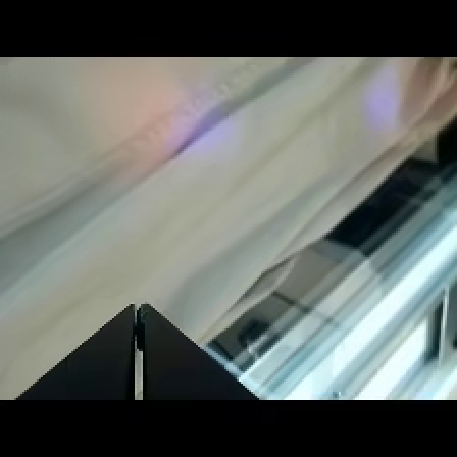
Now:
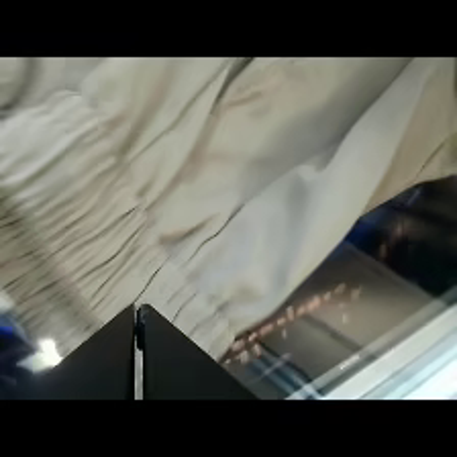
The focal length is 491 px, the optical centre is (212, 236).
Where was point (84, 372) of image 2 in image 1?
on the gripper
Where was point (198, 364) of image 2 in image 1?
on the gripper
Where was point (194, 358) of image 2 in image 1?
on the gripper
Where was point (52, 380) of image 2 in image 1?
on the gripper
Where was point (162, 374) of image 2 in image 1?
on the gripper
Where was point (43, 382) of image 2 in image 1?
on the gripper
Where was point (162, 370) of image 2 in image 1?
on the gripper
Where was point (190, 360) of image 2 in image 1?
on the gripper
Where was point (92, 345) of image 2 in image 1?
on the gripper
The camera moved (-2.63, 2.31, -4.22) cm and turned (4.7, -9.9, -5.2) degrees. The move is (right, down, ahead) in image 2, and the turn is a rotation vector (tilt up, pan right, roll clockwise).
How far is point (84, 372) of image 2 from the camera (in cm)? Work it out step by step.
Same point in image 1: it moves with the camera, so can't triangulate
Depth by eye ≈ 11.0 cm
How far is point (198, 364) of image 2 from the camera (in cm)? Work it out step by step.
Same point in image 1: it moves with the camera, so can't triangulate
Depth by eye ≈ 11.6 cm
